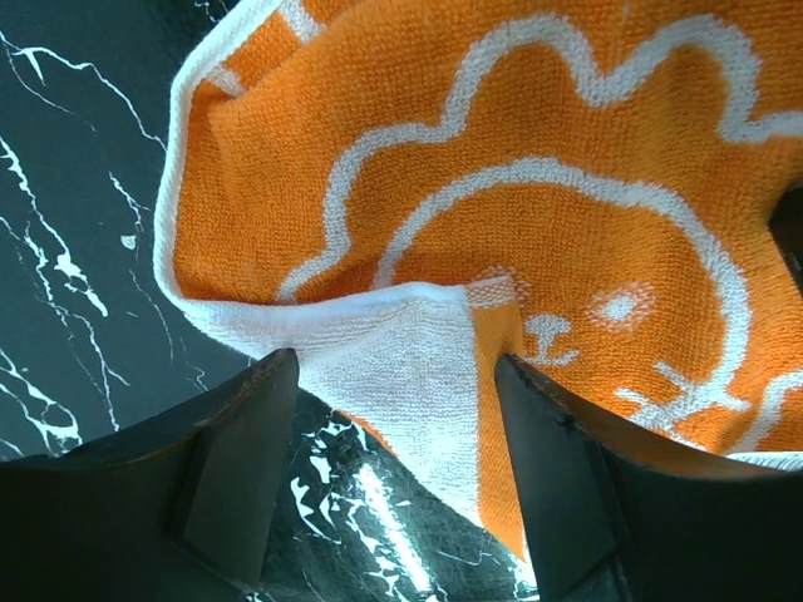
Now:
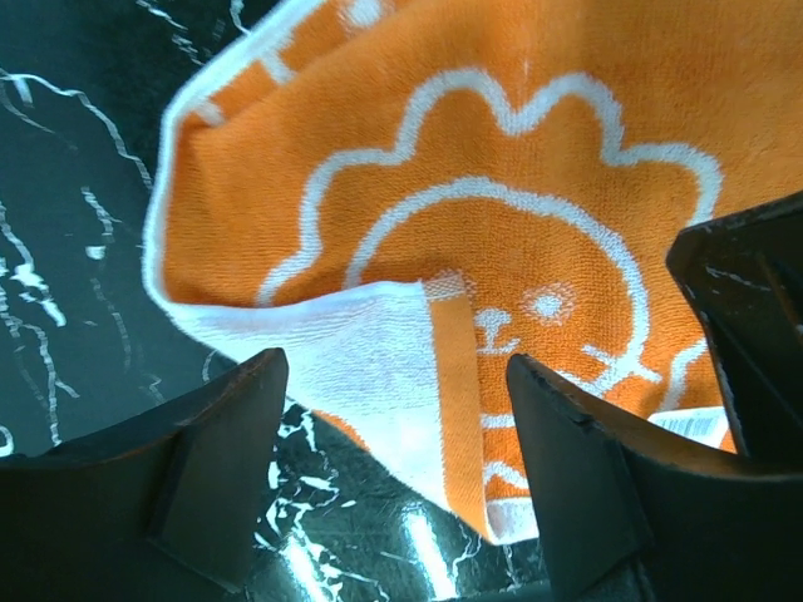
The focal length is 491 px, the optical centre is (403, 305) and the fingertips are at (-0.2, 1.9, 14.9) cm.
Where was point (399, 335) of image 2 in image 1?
[435, 338]
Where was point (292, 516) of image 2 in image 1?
[346, 510]
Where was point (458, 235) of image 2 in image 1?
[513, 227]
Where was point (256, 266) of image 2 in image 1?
[273, 266]
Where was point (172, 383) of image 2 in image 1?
[215, 376]
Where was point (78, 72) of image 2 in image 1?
[88, 40]
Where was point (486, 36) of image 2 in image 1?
out of view
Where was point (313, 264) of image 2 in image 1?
[339, 260]
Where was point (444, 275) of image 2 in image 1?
[493, 273]
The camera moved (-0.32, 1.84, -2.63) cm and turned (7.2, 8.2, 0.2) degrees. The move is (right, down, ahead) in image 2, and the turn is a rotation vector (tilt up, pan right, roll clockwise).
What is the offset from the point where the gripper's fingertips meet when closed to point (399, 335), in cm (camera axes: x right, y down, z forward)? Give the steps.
Same point in image 1: (435, 338)
Lens distortion: small
Without the rotation = (435, 338) rotated by (-7.2, -8.2, -0.2) degrees = (365, 401)
Shift in y = 401 - 335 = 66 px
Pixels from centre = 401 - 305 = 96 px
Depth = (focal length * move down - pixels from centre * move ahead) / shift = (491 * 1.84 - 96 * (-2.63)) / 66 = (903.44 - (-252.48)) / 66 = 1155.92 / 66 = 17.5 cm
Right of the camera = (x - centre x) * depth / focal length = (399 - 403) * 17.5 / 491 = -0.1 cm
Down from the camera = (y - centre y) * depth / focal length = (335 - 305) * 17.5 / 491 = 1.1 cm
Offset = (right, down, depth) - fingertips = (-0.1, 1.1, 17.5) - (-0.2, 1.9, 14.9) = (0.1, -0.8, 2.6) cm
If I closed now, would that point be between the fingertips? no
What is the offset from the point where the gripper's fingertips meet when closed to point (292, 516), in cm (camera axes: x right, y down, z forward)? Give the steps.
Same point in image 1: (346, 510)
Lens distortion: small
Without the rotation = (346, 510) rotated by (-7.2, -8.2, -0.2) degrees = (268, 595)
Shift in y = 595 - 516 = 79 px
Pixels from centre = 595 - 305 = 290 px
Depth = (focal length * move down - pixels from centre * move ahead) / shift = (491 * 1.84 - 290 * (-2.63)) / 79 = (903.44 - (-762.7)) / 79 = 1666.14 / 79 = 21.1 cm
Right of the camera = (x - centre x) * depth / focal length = (292 - 403) * 21.1 / 491 = -4.8 cm
Down from the camera = (y - centre y) * depth / focal length = (516 - 305) * 21.1 / 491 = 9.1 cm
Offset = (right, down, depth) - fingertips = (-4.8, 9.1, 21.1) - (-0.2, 1.9, 14.9) = (-4.6, 7.2, 6.2) cm
If I closed now, would that point be between the fingertips? no
